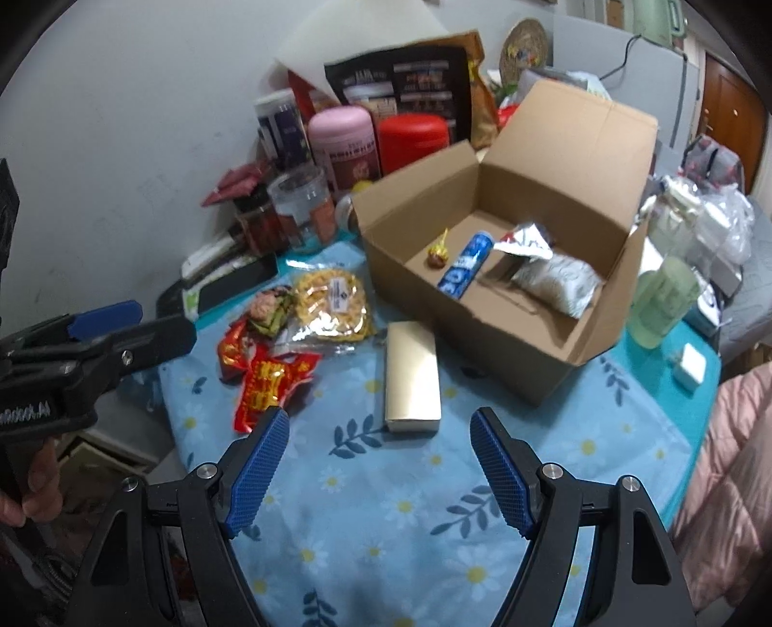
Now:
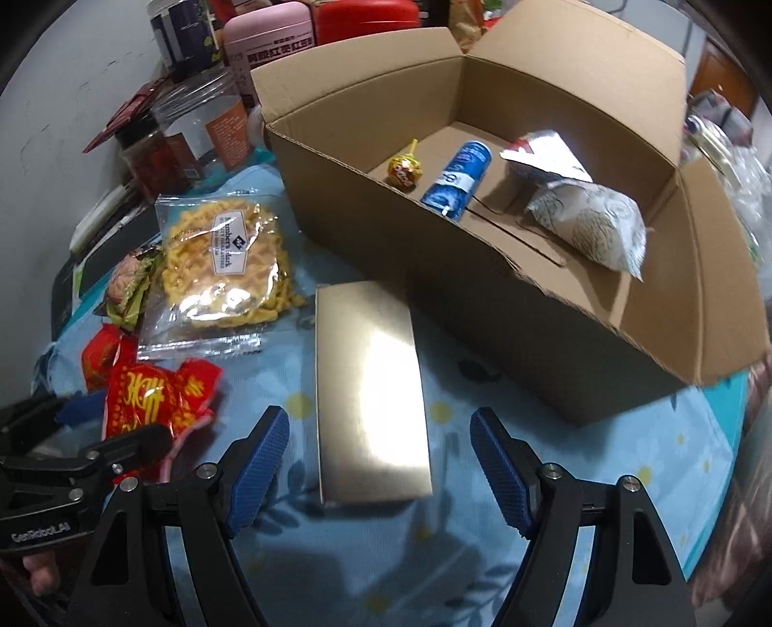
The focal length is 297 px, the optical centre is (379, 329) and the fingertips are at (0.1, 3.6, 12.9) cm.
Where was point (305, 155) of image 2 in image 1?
[383, 256]
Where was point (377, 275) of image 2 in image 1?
[417, 318]
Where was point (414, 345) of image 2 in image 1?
[436, 357]
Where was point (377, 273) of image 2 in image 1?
[417, 317]
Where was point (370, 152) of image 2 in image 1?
[417, 242]
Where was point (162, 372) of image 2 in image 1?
[283, 362]
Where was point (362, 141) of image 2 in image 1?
[412, 236]
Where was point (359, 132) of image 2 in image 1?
[410, 231]
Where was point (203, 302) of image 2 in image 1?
[326, 327]
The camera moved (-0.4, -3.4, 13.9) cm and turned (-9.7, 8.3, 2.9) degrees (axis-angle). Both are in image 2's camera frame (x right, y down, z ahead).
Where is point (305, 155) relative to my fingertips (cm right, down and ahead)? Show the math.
Match in image 1: (383, 256)
Lens distortion: too large to triangulate
Estimated depth ≈ 11.8 cm
Right of the camera ≈ -3.4 cm
Down from the camera ≈ -8.1 cm
From the fingertips = (right, down, depth) - fingertips = (-3.4, -8.1, 11.8) - (0.1, 3.6, 12.9) = (-3.5, -11.7, -1.1) cm
Between the fingers? no
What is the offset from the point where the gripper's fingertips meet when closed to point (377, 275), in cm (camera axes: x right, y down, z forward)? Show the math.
Match in image 1: (417, 318)
Lens distortion: small
Without the rotation = (417, 318) rotated by (9.7, -8.3, -2.9) degrees = (372, 266)
Shift in y = 266 - 275 = -9 px, too small to triangulate
Estimated depth ≈ 17.0 cm
Right of the camera = (x - centre x) * depth / focal length = (377 - 379) * 17.0 / 297 = -0.1 cm
Down from the camera = (y - centre y) * depth / focal length = (275 - 329) * 17.0 / 297 = -3.1 cm
From the fingertips = (right, down, depth) - fingertips = (-0.1, -3.1, 17.0) - (0.1, 3.6, 12.9) = (-0.2, -6.7, 4.1) cm
Between the fingers? no
